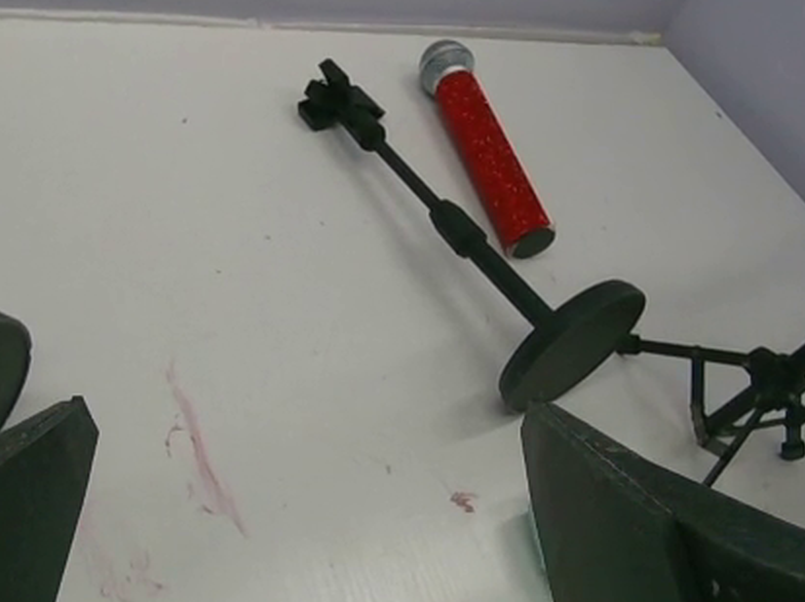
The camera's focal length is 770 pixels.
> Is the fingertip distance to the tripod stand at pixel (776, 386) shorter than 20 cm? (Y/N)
N.
